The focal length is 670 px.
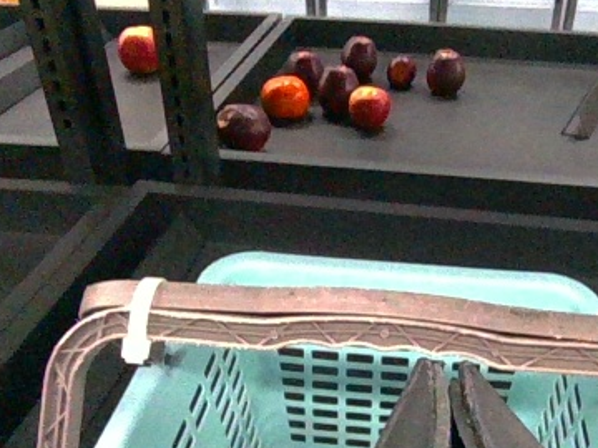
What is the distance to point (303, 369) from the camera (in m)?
0.523

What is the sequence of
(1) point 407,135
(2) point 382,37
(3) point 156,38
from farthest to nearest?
(2) point 382,37, (1) point 407,135, (3) point 156,38

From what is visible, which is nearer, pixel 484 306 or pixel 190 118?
pixel 484 306

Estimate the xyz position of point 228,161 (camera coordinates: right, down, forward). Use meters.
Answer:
(-0.095, -0.085, 0.935)

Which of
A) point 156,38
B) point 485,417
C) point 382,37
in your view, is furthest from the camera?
point 382,37

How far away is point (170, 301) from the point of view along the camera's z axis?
28.6cm

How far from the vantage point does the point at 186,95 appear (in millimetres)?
808

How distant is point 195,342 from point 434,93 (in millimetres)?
1118

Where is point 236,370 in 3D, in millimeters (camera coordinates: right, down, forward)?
(-46, 110, 503)

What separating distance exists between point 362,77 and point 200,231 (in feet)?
2.118

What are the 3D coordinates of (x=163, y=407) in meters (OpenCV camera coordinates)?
(-0.077, 0.106, 0.390)

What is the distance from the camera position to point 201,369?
44.3 cm

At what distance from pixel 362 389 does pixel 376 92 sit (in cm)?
74.0

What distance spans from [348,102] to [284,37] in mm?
345

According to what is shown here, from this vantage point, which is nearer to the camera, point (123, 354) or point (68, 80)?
point (123, 354)

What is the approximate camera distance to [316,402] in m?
0.534

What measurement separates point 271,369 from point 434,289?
0.490 feet

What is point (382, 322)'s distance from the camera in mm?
265

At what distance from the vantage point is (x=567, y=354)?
0.825ft

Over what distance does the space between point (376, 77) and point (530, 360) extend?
1208mm

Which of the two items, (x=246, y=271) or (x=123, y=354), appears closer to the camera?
(x=123, y=354)

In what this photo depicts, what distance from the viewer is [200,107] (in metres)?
0.829

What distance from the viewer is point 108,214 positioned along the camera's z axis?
0.814 m
